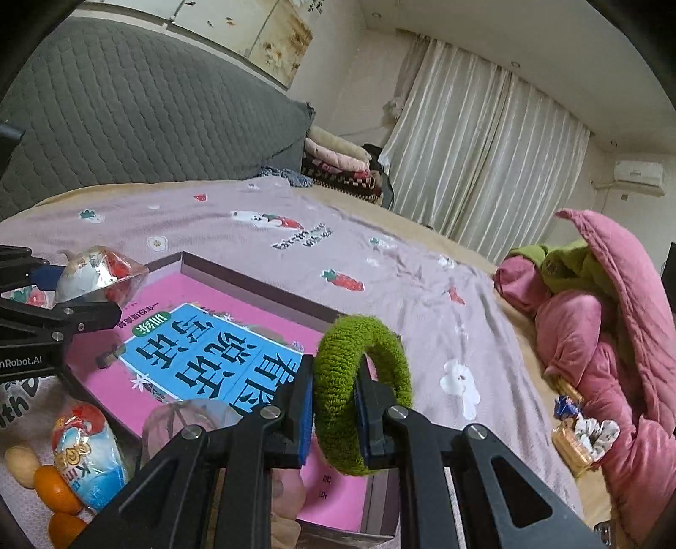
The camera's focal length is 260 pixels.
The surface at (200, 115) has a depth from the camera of 72.3 cm.
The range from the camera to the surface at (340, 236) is 65.2 cm.
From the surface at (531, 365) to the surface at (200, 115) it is 128.9 cm.
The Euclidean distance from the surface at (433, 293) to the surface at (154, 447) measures 53.7 cm.
